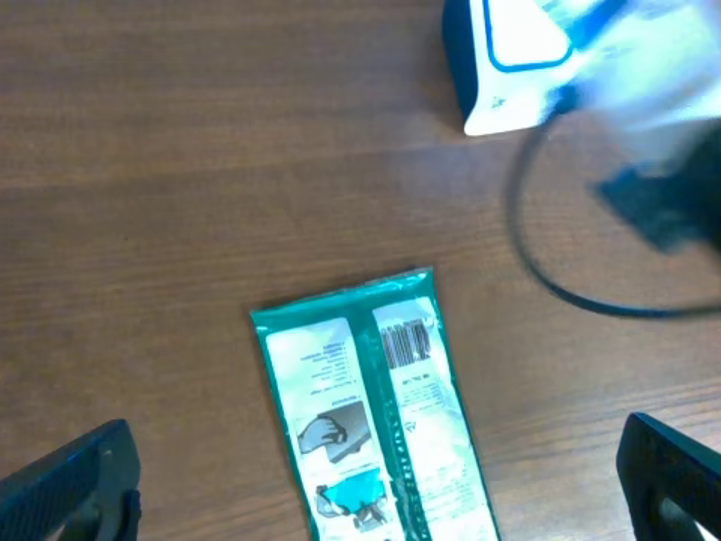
Q: Quick sanity check: pixel column 140, row 140 more than 20 centimeters out from the camera? (yes/no)
A: yes
Q: Quick sanity check: pixel column 96, row 417 more than 20 centimeters out from the camera? (yes/no)
A: yes
Q: Quick sanity check: pixel column 177, row 412 more than 20 centimeters out from the camera? (yes/no)
A: yes
Q: Quick sanity check: pixel column 242, row 143 more than 18 centimeters out from the camera? (yes/no)
A: yes
Q: Quick sanity check: pixel column 27, row 191 more than 30 centimeters out from the camera? (yes/no)
A: yes
Q: Quick sanity check: pixel column 582, row 465 more than 20 centimeters out from the camera? (yes/no)
A: yes
Q: Say the depth of pixel column 430, row 293.
A: 38.3 centimeters
